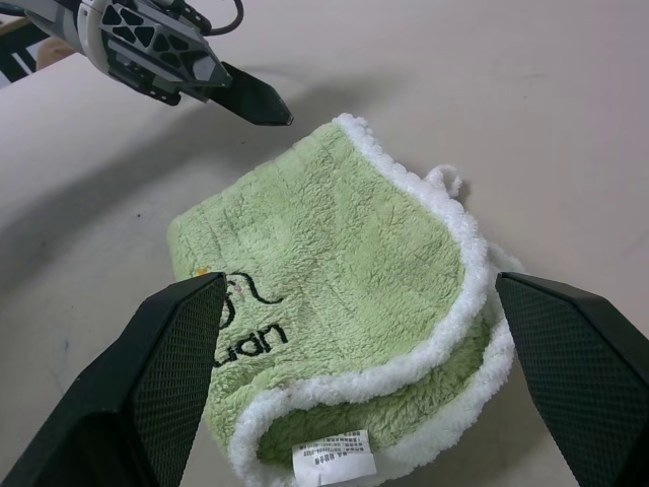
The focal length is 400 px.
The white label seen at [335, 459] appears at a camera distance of 4.8 in.
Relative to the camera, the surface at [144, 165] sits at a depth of 12.3 in.
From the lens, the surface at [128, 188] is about 11.8 in away.
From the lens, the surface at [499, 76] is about 11.5 in away.
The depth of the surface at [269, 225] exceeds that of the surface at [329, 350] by 2.0 in.
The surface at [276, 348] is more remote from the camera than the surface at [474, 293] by 0.8 in.
